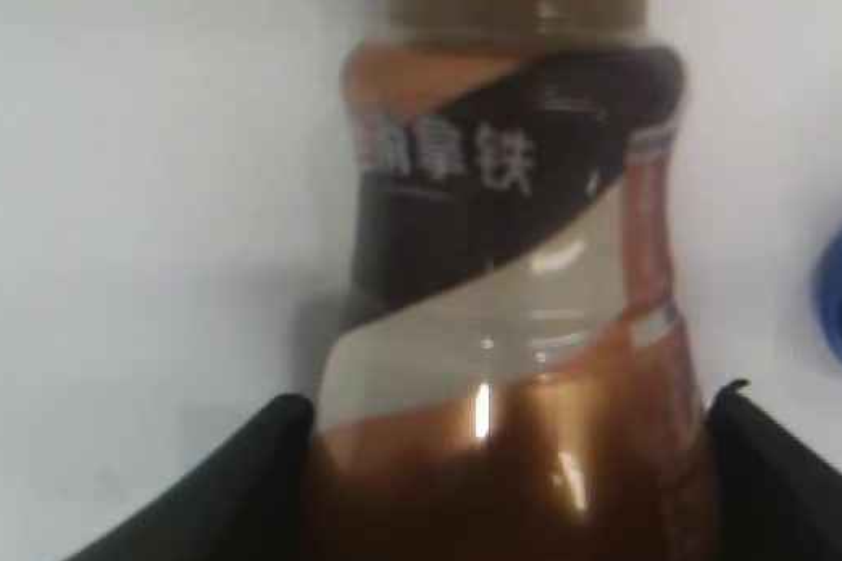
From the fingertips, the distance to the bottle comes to 44 millimeters.
